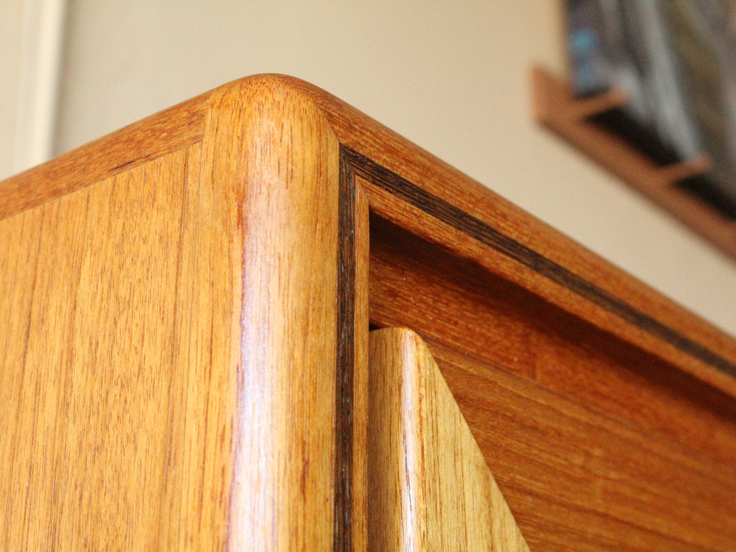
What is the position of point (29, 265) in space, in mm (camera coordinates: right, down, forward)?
(-140, -4, 351)

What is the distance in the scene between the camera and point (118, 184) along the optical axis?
324 mm

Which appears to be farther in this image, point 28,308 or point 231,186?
point 28,308

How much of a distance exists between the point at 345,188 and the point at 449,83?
808 millimetres

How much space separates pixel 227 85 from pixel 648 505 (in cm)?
32

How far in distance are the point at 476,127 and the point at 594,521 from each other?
0.75m

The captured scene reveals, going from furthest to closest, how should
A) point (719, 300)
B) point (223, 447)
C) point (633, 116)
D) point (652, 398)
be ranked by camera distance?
point (719, 300), point (633, 116), point (652, 398), point (223, 447)

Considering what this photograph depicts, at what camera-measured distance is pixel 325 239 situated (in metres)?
0.28

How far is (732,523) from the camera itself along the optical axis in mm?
533

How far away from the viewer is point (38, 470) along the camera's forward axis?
1.02ft

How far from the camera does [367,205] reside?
31cm

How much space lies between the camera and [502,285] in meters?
0.39

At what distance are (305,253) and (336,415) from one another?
0.18ft

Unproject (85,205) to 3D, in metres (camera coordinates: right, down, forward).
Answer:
(-0.11, -0.03, 0.33)

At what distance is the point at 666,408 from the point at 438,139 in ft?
1.85

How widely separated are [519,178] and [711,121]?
0.62 m

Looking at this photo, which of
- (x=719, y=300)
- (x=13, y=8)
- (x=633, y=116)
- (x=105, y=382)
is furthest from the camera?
(x=719, y=300)

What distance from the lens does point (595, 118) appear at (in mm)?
1331

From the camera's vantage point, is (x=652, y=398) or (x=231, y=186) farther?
(x=652, y=398)

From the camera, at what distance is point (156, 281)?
296mm

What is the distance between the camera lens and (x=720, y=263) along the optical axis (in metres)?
1.67

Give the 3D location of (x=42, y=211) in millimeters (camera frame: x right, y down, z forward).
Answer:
(-136, -27, 354)

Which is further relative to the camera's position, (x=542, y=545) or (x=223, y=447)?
(x=542, y=545)
